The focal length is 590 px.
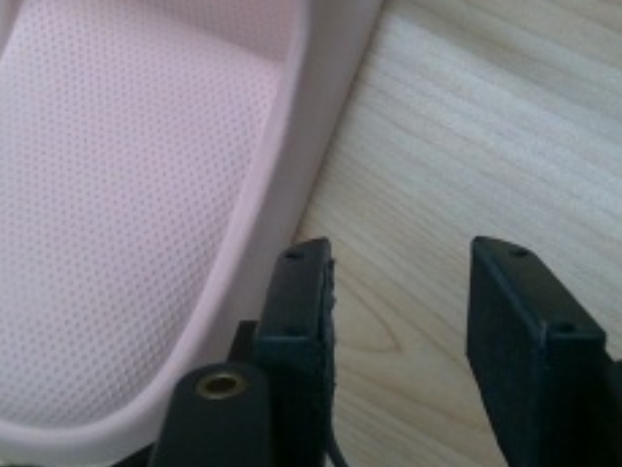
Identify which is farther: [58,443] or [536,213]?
[536,213]

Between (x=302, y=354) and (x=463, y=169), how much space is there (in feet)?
0.347

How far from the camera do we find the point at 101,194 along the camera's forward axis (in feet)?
0.463

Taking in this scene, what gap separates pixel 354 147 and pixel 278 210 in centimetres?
3.6

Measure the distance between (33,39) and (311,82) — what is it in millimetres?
70

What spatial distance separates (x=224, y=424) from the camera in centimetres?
6.5

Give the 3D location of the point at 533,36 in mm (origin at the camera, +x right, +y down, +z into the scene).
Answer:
(66, -58, 171)

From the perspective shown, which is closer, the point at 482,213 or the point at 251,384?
the point at 251,384

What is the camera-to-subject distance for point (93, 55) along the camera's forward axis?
0.150m

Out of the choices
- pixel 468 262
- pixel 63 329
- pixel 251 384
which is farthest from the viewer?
pixel 468 262

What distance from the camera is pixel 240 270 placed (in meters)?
0.140

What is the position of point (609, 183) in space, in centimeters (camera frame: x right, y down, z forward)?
(8.5, -1.4, 16.2)

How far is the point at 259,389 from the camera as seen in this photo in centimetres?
7.1

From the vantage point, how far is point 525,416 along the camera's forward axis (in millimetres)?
77

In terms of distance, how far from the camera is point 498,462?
151mm

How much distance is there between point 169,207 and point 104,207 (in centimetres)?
1.5

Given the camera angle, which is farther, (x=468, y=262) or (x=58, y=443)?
(x=468, y=262)

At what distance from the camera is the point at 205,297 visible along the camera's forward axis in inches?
5.47

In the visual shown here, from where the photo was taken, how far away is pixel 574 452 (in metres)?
0.075

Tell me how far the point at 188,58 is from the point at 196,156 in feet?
0.085

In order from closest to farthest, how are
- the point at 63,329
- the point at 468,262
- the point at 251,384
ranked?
the point at 251,384, the point at 63,329, the point at 468,262

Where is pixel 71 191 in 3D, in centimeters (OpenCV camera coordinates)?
(-5.6, -1.0, 14.2)

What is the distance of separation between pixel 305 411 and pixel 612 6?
15.9 cm
